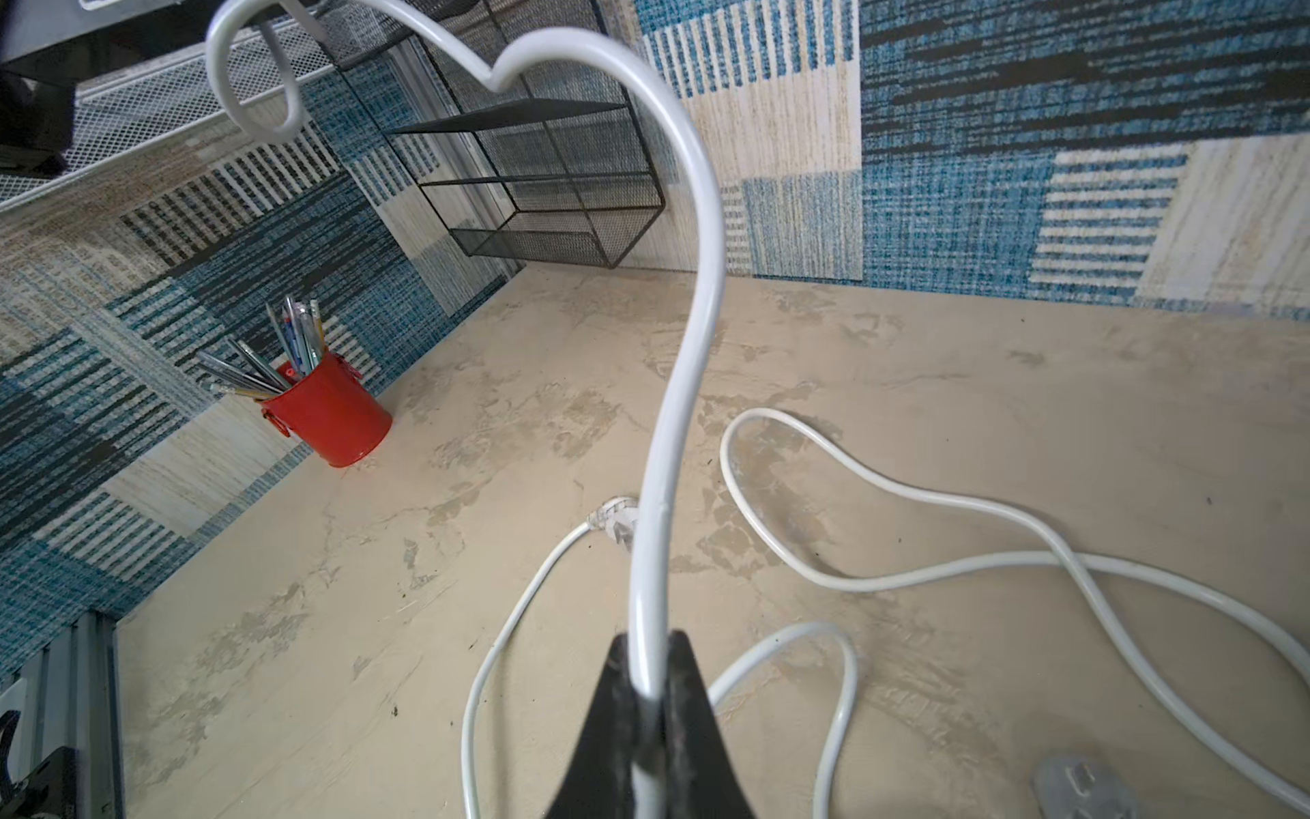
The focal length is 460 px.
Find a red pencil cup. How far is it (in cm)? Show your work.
Pixel: (329, 411)
Edges: (300, 380), (359, 459)
Span in pixels = sqrt((359 - 300)^2 + (459 - 380)^2) = 99 px
Physical span ≈ 11.3 cm
Depth = focal length * physical span / span in pixels = 460 * 11.3 / 99 = 52.5 cm
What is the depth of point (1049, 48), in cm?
31.2
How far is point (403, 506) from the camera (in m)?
0.502
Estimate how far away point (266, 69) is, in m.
0.569
